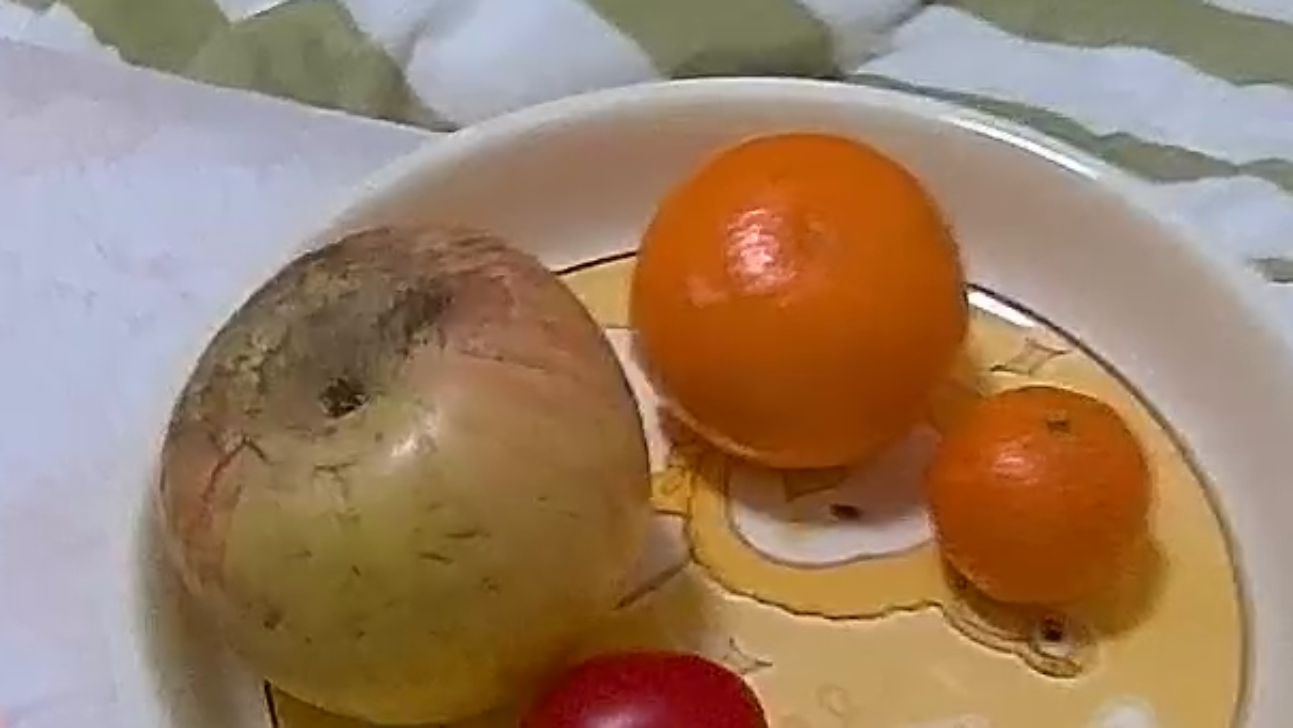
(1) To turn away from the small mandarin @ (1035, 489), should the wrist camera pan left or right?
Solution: left
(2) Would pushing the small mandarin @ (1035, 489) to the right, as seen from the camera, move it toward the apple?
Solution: no
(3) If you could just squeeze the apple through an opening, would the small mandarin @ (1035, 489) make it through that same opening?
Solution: yes
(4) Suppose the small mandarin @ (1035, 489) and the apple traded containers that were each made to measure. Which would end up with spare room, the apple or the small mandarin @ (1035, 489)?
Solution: the small mandarin
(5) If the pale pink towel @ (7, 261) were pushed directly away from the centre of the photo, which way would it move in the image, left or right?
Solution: left
